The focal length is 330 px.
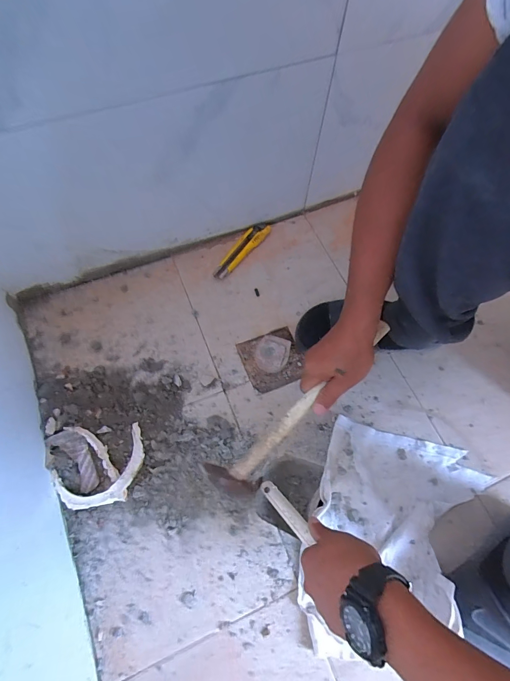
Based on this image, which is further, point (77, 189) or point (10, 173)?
point (77, 189)

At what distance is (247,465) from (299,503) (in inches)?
6.93

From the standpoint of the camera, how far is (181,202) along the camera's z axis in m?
0.582

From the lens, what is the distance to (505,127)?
0.647 feet

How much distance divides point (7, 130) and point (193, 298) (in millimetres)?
347

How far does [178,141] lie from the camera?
18.25 inches

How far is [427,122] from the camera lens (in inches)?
11.74

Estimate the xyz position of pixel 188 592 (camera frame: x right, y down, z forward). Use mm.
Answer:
(-91, 345, 458)

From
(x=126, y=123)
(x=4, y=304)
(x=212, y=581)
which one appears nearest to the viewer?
(x=126, y=123)

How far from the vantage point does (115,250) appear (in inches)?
24.52

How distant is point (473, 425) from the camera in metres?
0.557

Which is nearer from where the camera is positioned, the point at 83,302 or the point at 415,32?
the point at 415,32

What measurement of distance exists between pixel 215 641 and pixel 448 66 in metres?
0.672

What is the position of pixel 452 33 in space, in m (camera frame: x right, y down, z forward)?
(0.160, -0.249, 0.271)

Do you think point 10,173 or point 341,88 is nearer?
point 10,173

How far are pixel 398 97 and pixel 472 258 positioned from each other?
0.451 metres

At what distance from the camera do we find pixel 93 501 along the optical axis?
1.566 feet

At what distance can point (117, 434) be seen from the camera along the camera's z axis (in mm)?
520

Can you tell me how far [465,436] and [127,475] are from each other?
1.766 ft

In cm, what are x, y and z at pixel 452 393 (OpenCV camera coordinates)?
(34.3, 9.2, 57.9)

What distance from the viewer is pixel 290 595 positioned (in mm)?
459

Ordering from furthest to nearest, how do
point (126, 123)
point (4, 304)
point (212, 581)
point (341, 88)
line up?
point (4, 304) → point (341, 88) → point (212, 581) → point (126, 123)

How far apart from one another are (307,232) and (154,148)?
362mm
